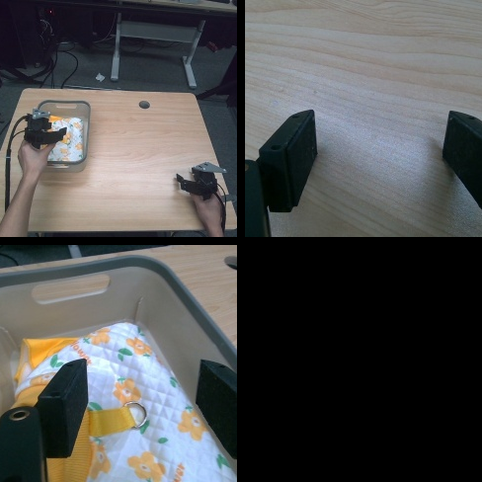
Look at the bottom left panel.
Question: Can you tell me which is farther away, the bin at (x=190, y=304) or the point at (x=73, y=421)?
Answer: bin at (x=190, y=304)

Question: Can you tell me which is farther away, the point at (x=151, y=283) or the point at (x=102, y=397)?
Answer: point at (x=151, y=283)

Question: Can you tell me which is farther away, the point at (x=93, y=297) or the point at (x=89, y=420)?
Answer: point at (x=93, y=297)

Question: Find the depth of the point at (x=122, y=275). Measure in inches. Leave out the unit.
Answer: 9.1

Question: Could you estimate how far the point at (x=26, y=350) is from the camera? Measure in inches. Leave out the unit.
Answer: 8.9

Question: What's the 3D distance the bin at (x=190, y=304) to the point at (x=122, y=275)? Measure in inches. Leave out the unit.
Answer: 3.3

